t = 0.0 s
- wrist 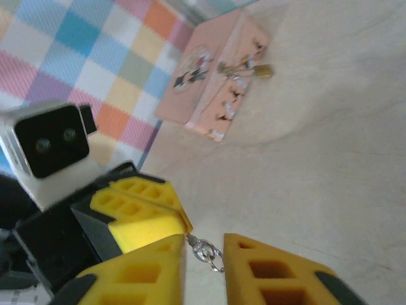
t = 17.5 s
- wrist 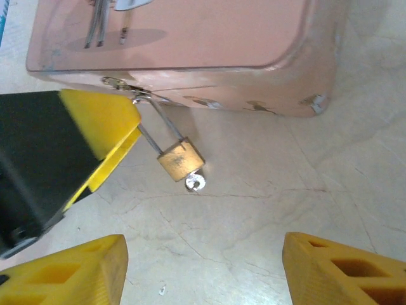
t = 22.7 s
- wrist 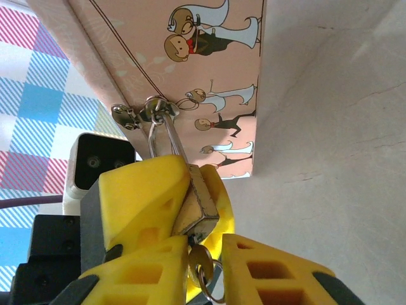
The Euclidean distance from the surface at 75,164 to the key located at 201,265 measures 11.2cm.
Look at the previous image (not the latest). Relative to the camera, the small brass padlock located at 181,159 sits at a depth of 19.3cm.
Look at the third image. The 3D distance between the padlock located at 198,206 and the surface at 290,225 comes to 12.0cm.
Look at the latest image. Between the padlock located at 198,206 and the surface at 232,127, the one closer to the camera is the padlock located at 198,206.
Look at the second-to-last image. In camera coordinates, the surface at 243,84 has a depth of 12.2cm.
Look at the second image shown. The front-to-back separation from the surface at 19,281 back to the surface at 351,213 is 8.9cm.
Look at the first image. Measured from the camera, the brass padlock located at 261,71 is 45.3cm away.
